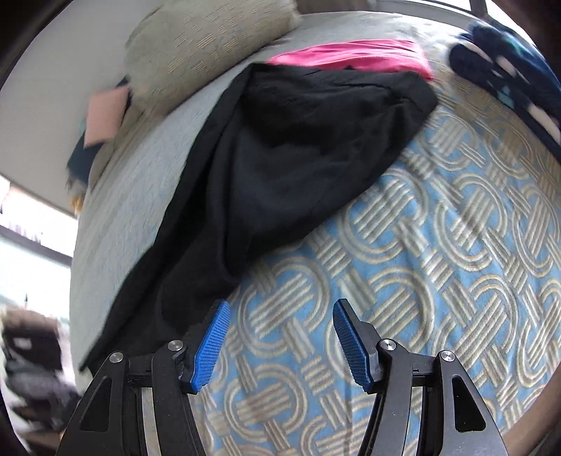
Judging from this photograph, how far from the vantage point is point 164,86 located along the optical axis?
0.466 m

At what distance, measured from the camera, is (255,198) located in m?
0.169

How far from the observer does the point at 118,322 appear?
23.1 centimetres

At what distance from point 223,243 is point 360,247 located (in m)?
0.110

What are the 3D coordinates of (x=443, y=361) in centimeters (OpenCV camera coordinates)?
(6.3, 4.5, 5.8)

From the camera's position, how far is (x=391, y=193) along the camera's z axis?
16.6 centimetres

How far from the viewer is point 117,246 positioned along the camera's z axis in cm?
36.0

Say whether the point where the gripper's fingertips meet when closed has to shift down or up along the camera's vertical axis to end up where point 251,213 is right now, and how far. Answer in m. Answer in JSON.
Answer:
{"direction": "up", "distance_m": 0.061}

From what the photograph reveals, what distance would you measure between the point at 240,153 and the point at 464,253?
0.212 metres

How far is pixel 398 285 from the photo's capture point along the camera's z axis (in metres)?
0.139

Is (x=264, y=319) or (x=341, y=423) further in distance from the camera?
(x=264, y=319)

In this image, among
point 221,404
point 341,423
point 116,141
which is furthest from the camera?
point 116,141

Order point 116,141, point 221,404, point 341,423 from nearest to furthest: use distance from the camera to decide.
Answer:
point 341,423
point 221,404
point 116,141

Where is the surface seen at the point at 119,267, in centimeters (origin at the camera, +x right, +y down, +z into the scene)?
(-31.5, 4.1, 32.9)

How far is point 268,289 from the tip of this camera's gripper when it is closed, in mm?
56

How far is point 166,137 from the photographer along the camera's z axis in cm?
45.9

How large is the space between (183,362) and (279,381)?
0.108 metres

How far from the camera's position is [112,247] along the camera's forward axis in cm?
37.5

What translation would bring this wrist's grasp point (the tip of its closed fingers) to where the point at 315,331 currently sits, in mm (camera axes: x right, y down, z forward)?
(24, 28, 24)

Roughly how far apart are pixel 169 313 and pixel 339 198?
0.192m

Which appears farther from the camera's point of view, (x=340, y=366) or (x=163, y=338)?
(x=163, y=338)

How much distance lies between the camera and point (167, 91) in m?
0.483

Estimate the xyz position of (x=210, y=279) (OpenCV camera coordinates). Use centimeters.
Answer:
(-6.0, 2.9, 17.3)

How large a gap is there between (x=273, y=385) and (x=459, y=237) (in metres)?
0.188

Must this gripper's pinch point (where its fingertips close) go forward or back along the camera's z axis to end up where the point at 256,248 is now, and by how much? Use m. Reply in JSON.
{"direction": "forward", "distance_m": 0.044}

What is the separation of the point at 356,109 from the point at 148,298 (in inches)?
12.26
